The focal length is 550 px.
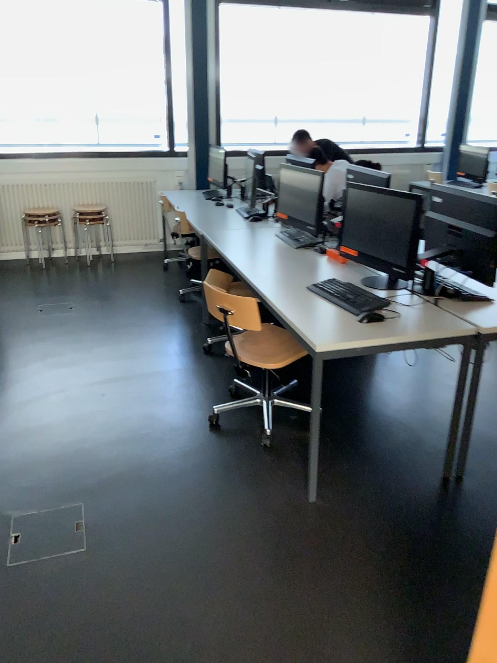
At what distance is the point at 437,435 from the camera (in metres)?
2.84

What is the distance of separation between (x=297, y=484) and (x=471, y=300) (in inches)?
45.0

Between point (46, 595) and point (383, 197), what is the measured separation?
2.19 metres

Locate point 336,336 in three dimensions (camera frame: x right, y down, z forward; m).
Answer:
(0.34, 0.05, 2.12)

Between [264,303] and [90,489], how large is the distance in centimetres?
112

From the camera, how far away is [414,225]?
2479 millimetres

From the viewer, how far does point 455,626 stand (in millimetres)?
1774

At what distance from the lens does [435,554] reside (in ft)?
6.77

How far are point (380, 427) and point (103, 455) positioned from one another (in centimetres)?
141

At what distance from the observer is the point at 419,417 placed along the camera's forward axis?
299cm

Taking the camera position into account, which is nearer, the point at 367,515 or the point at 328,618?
the point at 328,618

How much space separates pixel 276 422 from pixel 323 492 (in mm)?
591

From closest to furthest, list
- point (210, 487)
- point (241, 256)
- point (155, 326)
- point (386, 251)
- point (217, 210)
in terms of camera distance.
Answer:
1. point (210, 487)
2. point (386, 251)
3. point (241, 256)
4. point (155, 326)
5. point (217, 210)

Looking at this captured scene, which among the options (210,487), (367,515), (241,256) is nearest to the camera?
(367,515)

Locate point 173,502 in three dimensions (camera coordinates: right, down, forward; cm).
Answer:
(-31, 75, 233)

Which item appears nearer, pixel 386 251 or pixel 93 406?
pixel 386 251

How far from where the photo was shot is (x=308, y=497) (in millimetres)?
2350

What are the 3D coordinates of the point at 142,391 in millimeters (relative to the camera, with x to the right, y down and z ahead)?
(-615, 391, 3221)

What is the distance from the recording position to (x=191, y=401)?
3123mm

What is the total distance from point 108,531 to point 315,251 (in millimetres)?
2084

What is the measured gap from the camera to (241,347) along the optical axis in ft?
8.93

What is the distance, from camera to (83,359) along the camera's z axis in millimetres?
3609

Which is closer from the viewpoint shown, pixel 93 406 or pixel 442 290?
pixel 442 290
